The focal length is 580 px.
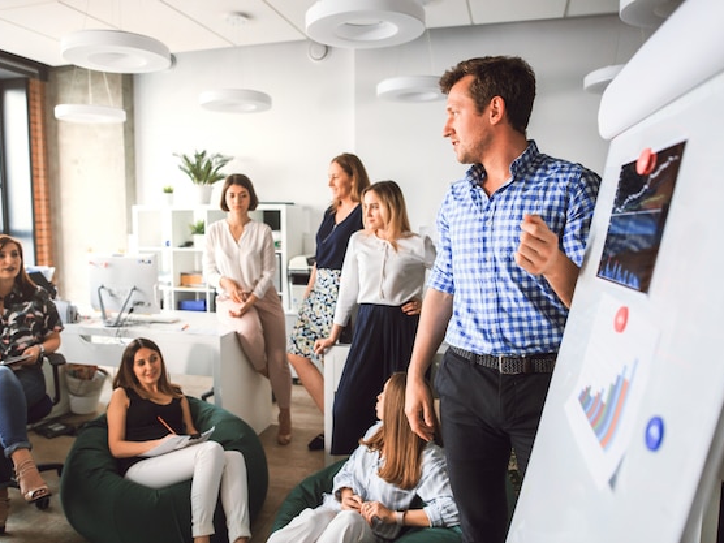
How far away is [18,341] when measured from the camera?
2.87 metres

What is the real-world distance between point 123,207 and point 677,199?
18.8ft

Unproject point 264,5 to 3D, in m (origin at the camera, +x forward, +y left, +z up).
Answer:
(4.11, 0.69, 1.88)

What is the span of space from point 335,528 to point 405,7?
205 centimetres

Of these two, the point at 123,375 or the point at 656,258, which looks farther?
the point at 123,375

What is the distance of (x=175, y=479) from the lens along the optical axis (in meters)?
2.37

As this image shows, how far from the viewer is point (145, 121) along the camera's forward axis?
571 centimetres

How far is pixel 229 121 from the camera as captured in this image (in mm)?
5461

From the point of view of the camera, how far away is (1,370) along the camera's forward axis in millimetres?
2693

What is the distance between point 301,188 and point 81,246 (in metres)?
2.39

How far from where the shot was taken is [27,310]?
2.93m

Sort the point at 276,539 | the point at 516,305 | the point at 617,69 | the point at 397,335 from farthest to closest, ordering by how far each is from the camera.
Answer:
the point at 617,69 → the point at 397,335 → the point at 276,539 → the point at 516,305

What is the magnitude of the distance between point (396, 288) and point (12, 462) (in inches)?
77.2

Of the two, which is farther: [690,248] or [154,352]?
[154,352]

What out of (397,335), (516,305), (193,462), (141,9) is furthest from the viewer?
(141,9)

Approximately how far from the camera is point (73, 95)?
5640mm

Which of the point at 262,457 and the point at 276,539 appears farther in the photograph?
the point at 262,457

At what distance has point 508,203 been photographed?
130 cm

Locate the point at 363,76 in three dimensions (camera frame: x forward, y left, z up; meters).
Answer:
(4.94, -0.02, 1.66)

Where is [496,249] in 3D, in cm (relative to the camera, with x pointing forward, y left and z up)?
(130, -30, 5)

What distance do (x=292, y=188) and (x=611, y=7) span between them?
9.54 feet

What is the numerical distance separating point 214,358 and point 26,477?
1.05 m

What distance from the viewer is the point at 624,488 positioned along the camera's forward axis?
0.59 meters
